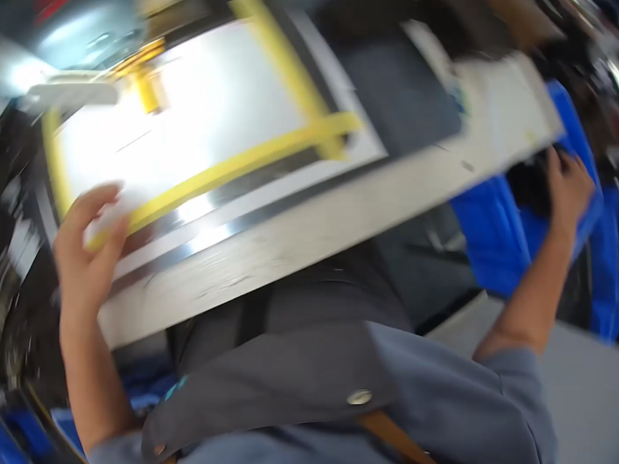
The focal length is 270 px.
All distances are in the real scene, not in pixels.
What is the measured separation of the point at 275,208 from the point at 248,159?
63mm

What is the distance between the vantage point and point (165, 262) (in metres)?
0.28

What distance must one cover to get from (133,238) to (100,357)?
0.484 feet

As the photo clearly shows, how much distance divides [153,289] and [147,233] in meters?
0.07

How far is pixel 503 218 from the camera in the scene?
0.40 meters

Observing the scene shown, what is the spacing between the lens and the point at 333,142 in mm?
289

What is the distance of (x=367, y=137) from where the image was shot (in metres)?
0.29

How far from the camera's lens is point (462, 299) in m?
1.10

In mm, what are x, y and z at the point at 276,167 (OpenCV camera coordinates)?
(-35, -71, 286)

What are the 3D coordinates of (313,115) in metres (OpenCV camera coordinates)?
(0.006, -0.133, 0.286)

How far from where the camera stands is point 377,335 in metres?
0.21

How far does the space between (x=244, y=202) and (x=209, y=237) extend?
2.18 inches

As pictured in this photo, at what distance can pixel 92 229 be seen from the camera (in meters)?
0.23

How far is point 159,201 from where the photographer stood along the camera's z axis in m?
0.27

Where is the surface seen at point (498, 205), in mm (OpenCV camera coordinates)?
(341, -52, 393)

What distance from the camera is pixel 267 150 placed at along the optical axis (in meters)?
0.28
